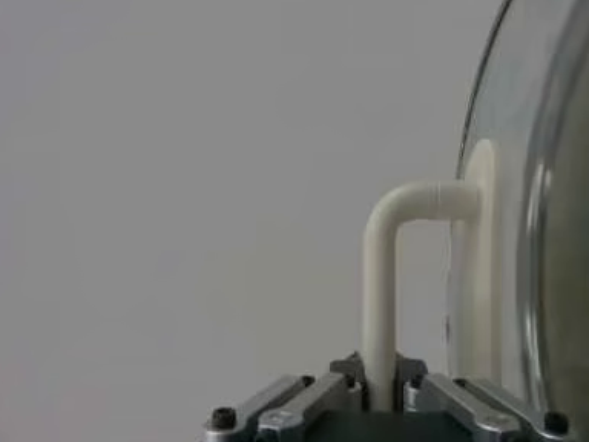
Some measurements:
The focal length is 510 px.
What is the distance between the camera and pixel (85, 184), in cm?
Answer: Roughly 53.7 cm.
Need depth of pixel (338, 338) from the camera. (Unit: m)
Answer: It's roughly 0.498 m from the lens.
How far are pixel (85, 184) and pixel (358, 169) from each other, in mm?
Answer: About 276 mm apart.
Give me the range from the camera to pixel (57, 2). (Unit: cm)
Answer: 59.0 cm from the camera.
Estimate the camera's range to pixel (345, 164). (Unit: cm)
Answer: It's 52.7 cm away.
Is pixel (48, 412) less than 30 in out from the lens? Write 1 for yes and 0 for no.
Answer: 1
